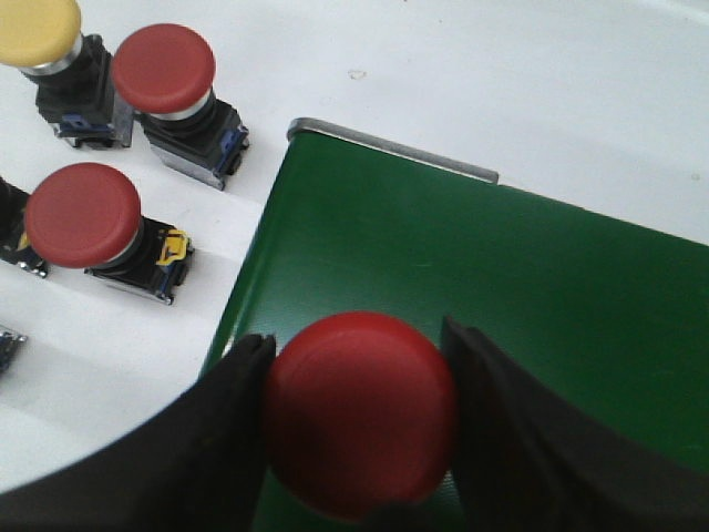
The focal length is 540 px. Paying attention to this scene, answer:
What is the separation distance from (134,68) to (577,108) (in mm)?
219

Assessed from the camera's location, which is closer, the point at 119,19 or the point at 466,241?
the point at 466,241

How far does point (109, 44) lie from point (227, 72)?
0.213 feet

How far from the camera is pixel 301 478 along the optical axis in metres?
0.10

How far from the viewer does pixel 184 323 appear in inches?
9.83

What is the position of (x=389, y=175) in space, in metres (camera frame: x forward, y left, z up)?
(0.198, -0.012, 0.024)

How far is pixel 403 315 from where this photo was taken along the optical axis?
0.604 ft

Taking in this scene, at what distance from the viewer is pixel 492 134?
28.5 cm

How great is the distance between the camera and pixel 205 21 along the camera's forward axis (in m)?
0.30

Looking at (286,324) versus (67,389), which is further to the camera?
(67,389)

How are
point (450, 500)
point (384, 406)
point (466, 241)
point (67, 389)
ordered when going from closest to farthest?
point (384, 406) → point (450, 500) → point (466, 241) → point (67, 389)

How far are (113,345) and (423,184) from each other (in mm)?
157

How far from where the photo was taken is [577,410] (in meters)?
0.09

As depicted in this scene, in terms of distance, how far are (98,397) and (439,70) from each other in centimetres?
23.2

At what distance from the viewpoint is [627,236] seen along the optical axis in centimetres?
19.3

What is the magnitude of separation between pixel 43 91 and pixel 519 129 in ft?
0.74

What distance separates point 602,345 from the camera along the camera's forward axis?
18.2 centimetres

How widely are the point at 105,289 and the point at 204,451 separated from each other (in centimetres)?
20.1

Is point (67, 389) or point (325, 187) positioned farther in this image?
point (67, 389)

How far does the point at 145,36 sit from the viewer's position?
20.7cm

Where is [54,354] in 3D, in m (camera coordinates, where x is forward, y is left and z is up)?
(0.244, 0.134, -0.050)

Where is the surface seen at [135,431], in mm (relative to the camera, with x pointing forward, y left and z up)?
(79, 32, -27)

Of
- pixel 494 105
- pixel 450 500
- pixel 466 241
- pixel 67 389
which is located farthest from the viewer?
pixel 494 105
